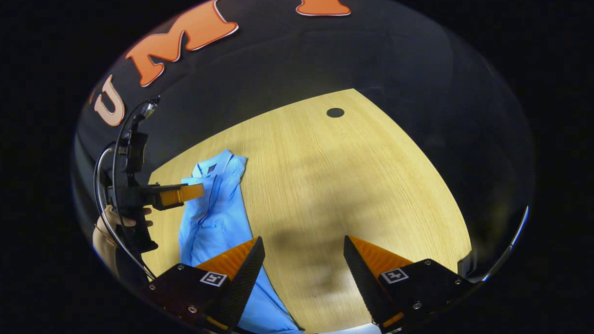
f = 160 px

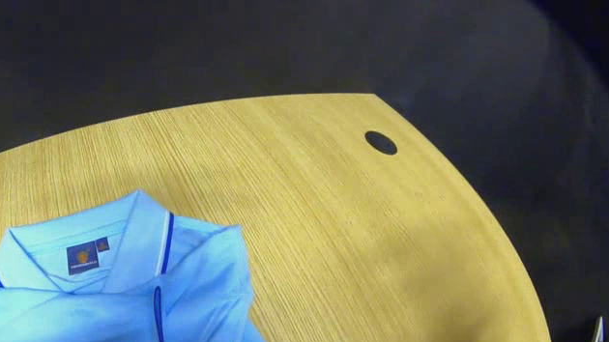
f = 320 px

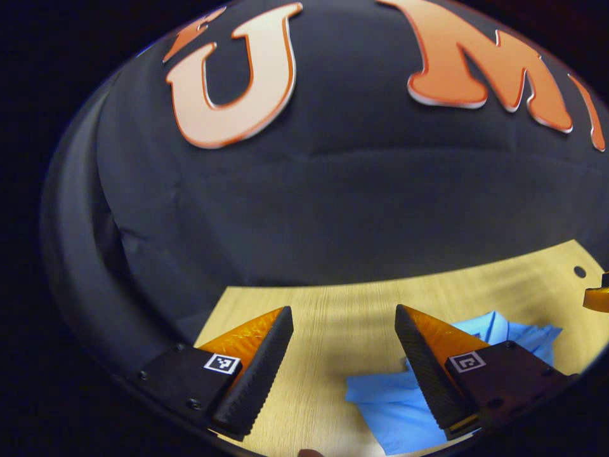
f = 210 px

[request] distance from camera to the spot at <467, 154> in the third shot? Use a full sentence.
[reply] The estimated depth of the spot at <467, 154> in the third shot from the camera is 20.3 cm.
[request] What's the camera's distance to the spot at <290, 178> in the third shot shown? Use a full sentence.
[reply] The distance between the camera and the spot at <290, 178> in the third shot shown comes out to 30.4 cm.
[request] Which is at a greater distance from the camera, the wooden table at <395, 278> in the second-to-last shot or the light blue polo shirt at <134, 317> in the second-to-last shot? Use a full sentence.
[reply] Of the wooden table at <395, 278> in the second-to-last shot and the light blue polo shirt at <134, 317> in the second-to-last shot, the one farther from the camera is the wooden table.
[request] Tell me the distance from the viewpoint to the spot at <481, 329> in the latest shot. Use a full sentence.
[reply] Measured from the camera, the spot at <481, 329> in the latest shot is 19.7 cm away.
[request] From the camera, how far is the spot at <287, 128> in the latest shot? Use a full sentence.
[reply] Relative to the camera, the spot at <287, 128> in the latest shot sits at a depth of 25.9 cm.
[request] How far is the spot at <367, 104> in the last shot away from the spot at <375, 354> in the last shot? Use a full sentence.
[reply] The 3D distance between the spot at <367, 104> in the last shot and the spot at <375, 354> in the last shot comes to 42.6 cm.
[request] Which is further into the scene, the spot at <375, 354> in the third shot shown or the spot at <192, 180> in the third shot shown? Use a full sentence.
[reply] Of the pair the spot at <375, 354> in the third shot shown and the spot at <192, 180> in the third shot shown, the one farther out is the spot at <192, 180> in the third shot shown.
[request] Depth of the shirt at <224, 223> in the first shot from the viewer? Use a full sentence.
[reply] Measured from the camera, the shirt at <224, 223> in the first shot is 30.6 cm away.
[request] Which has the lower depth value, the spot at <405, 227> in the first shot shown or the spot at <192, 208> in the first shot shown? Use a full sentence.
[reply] For the spot at <405, 227> in the first shot shown versus the spot at <192, 208> in the first shot shown, closer to the camera is the spot at <405, 227> in the first shot shown.
